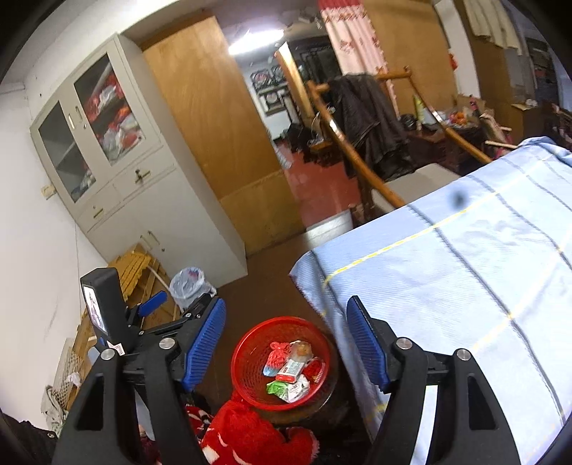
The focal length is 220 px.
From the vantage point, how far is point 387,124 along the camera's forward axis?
0.709 meters

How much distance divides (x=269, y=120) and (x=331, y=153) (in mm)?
2054

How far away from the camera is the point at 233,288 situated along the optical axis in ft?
4.788

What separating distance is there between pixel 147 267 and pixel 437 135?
7.267ft

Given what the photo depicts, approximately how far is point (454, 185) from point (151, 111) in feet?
4.014

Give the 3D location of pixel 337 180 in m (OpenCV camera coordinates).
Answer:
(0.593, -0.756, 2.493)

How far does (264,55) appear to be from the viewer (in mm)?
3391

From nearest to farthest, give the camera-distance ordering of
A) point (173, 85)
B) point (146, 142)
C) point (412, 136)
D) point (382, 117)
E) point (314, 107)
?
point (382, 117) < point (146, 142) < point (173, 85) < point (412, 136) < point (314, 107)

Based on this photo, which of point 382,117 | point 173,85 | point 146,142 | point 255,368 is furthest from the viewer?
point 173,85

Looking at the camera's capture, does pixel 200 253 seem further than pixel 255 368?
Yes

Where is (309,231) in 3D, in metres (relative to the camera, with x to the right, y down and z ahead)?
(0.167, -0.096, 1.718)

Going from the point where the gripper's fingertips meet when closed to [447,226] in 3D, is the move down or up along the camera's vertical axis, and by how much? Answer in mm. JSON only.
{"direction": "up", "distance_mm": 61}

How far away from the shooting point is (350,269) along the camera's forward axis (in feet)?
0.828

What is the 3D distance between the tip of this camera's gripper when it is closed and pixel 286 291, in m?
1.195

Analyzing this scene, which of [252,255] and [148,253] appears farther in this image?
[252,255]

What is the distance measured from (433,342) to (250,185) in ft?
5.090

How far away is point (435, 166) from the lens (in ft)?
2.716

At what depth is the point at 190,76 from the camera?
39.74 inches

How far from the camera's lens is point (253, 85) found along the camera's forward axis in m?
4.062

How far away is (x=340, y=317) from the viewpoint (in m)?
0.223

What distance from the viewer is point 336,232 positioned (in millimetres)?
1605

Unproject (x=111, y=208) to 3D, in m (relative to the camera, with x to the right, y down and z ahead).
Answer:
(-1.038, -0.209, 0.973)

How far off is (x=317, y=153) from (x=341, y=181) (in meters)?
0.898

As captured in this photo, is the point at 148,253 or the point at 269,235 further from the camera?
the point at 269,235

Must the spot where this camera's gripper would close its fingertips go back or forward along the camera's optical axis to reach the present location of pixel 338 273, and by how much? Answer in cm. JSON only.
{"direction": "forward", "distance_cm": 12.7}

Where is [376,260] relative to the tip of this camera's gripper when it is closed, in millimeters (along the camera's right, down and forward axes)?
(106, -16, 118)

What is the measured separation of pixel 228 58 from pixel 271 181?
0.977m
